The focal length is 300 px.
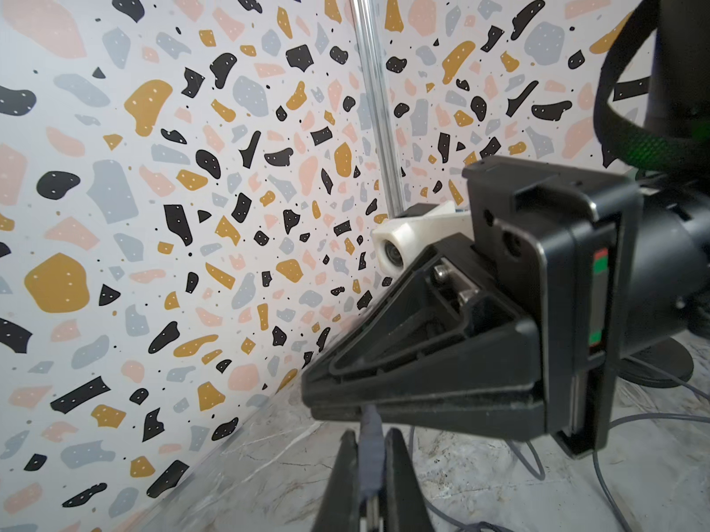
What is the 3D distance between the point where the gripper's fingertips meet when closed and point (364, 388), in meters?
0.02

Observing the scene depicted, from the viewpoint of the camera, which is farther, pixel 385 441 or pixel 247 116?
pixel 247 116

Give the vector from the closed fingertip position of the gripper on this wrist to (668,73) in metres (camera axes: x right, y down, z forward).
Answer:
(0.102, -0.115, 0.006)

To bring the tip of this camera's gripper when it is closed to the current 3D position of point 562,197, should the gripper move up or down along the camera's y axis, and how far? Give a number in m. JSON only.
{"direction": "up", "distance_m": 0.071}

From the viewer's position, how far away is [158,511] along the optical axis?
446mm

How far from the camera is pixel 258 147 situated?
52.4cm

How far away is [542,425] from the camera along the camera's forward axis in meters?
0.09

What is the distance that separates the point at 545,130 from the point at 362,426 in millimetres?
624

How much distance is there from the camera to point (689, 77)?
9.3cm

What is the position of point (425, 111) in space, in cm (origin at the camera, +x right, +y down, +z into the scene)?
(15.5, -31.1, 65.1)

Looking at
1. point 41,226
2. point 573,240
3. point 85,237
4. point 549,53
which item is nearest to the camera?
point 573,240

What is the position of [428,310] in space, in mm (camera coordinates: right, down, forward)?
(31, 18, 123)

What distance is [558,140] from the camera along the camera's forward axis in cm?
52.6

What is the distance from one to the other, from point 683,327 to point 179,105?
0.54 metres

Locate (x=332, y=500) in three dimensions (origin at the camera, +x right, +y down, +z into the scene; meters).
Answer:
(-0.005, 0.048, 0.064)

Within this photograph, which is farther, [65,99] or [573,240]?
[65,99]

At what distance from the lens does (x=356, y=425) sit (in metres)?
0.48

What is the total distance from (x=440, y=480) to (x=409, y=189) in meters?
0.58

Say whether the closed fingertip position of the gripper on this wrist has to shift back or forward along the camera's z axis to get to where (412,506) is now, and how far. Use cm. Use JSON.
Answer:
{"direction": "back", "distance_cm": 3.2}

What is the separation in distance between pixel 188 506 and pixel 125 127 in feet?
1.63

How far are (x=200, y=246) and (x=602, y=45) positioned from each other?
68.0 centimetres

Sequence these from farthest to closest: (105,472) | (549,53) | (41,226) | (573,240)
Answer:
(549,53) → (105,472) → (41,226) → (573,240)

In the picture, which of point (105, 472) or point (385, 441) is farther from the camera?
point (105, 472)

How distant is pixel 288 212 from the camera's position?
1.899 feet

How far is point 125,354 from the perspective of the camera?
42.0 cm

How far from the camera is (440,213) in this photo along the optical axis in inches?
6.79
